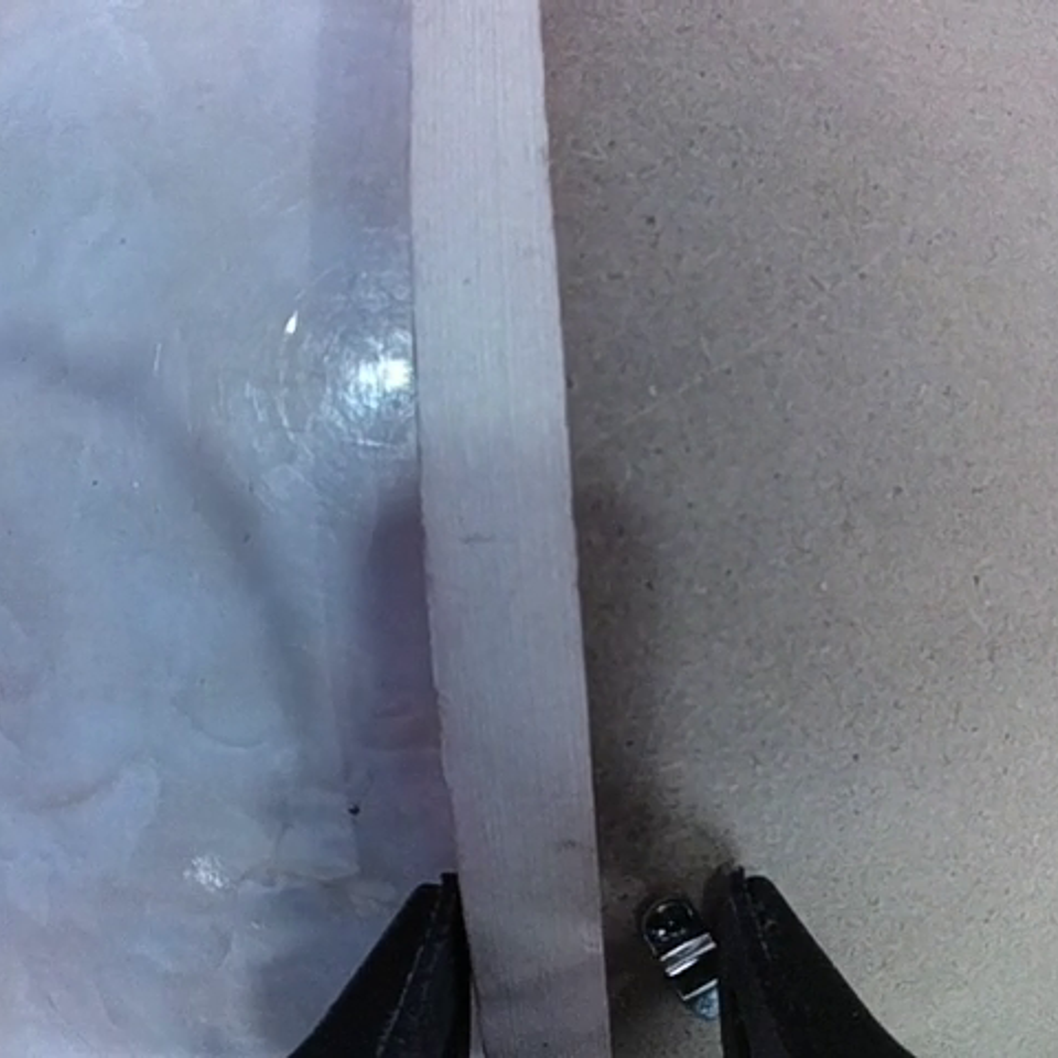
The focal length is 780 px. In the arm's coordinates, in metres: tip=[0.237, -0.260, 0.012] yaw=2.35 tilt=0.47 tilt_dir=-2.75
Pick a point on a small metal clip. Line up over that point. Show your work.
Small metal clip: at (679, 953)
Going straight down, the gripper lands at: (591, 915)
Gap right in the picture ≈ 0.013 m
Gap up in the picture ≈ -0.008 m
Picture right, in the arm's axes = (cos(yaw), sin(yaw)) = (cos(2.35), sin(2.35)) = (-0.703, 0.711)
Picture up, in the arm's axes = (-sin(yaw), cos(yaw)) = (-0.711, -0.703)
Move = gap right × picture right + gap up × picture up = 0.013 × (-0.703, 0.711) + (-0.008) × (-0.711, -0.703) = (-0.003, 0.015) m
Target = tip + move = (0.237, -0.260) + (-0.003, 0.015) = (0.234, -0.245) m
Distance to move = √((-0.003)² + 0.015²) = 0.015 m
Lined up before the move (within 0.02 m)? 0.015 < 0.02, so yes
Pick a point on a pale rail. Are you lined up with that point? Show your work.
Pale rail: at (503, 552)
Going straight down, the gripper lands at: (591, 915)
Gap right in the picture ≈ -0.009 m
Gap up in the picture ≈ 0.049 m
Picture right, in the arm's axes = (cos(yaw), sin(yaw)) = (cos(2.35), sin(2.35)) = (-0.703, 0.711)
Picture up, in the arm's axes = (-sin(yaw), cos(yaw)) = (-0.711, -0.703)
Move = gap right × picture right + gap up × picture up = -0.009 × (-0.703, 0.711) + 0.049 × (-0.711, -0.703) = (-0.029, -0.041) m
Target = tip + move = (0.237, -0.260) + (-0.029, -0.041) = (0.208, -0.301) m
Distance to move = √((-0.029)² + (-0.041)²) = 0.050 m
Lined up (within 0.02 m)? 0.050 ≥ 0.02, so no
